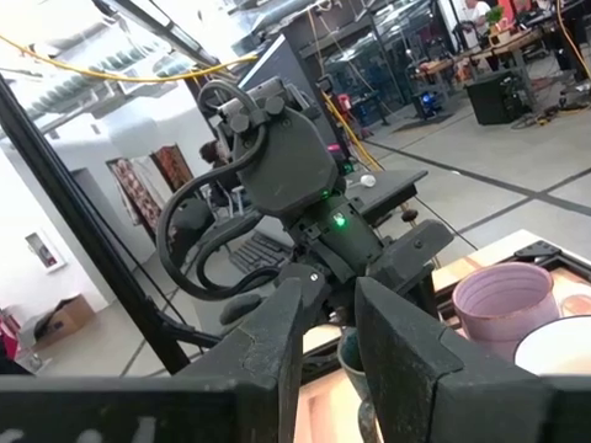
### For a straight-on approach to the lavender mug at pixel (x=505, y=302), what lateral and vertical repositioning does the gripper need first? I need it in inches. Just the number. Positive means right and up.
(+8, -6)

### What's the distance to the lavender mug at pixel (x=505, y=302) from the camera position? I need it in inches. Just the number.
15

